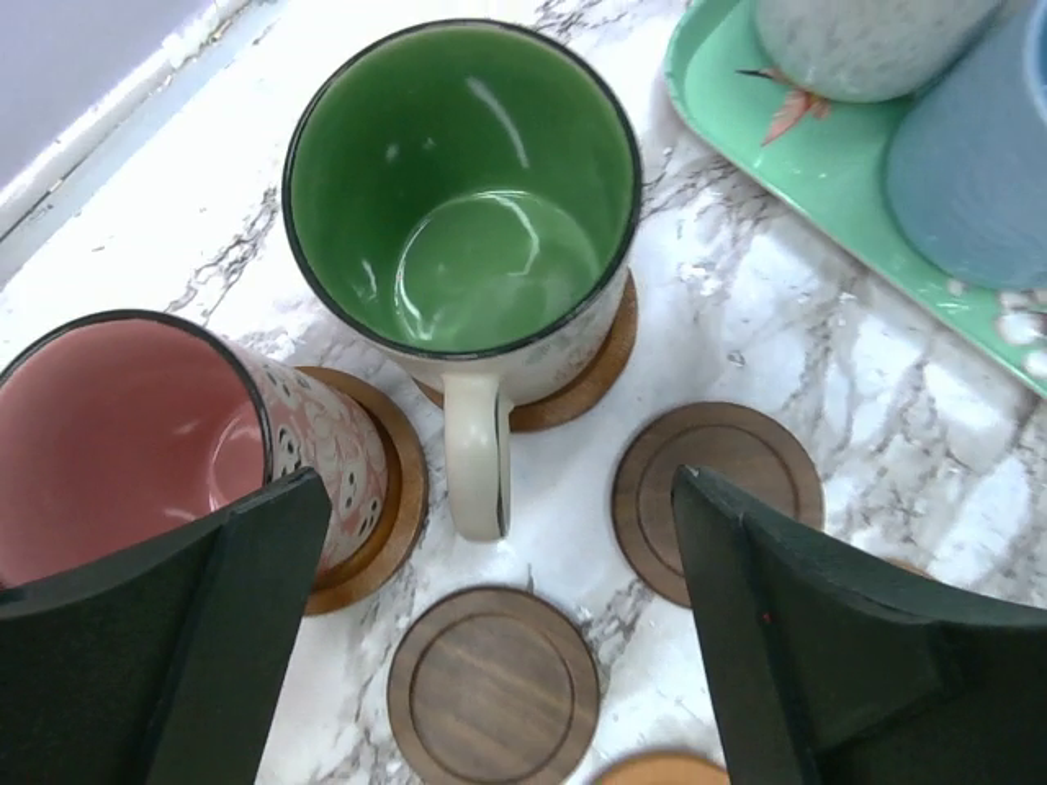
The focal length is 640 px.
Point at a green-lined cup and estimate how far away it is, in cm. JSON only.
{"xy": [463, 180], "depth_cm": 26.1}
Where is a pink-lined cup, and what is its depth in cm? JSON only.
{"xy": [123, 442], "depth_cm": 19.7}
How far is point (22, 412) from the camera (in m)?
0.174
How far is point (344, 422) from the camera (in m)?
0.233
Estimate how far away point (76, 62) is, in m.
0.311
